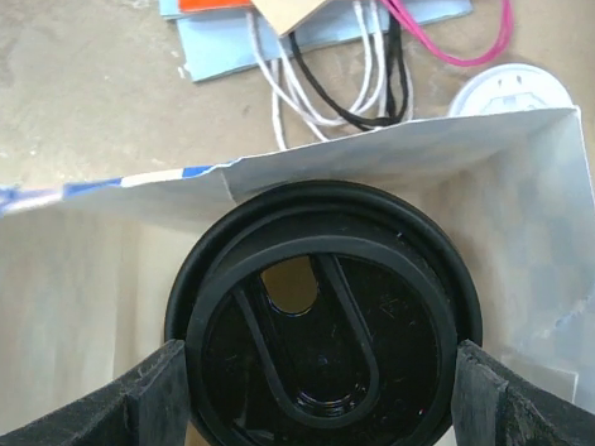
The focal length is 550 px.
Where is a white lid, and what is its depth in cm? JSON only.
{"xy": [512, 87], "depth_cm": 36.7}
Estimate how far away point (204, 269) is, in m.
0.14
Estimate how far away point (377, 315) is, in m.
0.14
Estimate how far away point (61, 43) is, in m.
0.39
